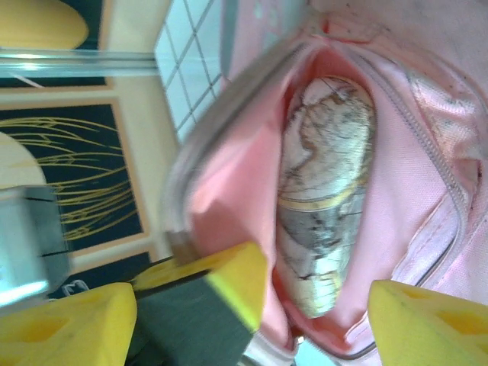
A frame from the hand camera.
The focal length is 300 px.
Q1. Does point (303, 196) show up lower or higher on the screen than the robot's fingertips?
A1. higher

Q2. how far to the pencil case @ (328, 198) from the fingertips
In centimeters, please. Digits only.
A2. 8.3

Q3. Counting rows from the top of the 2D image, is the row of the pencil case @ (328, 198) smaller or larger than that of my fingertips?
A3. smaller

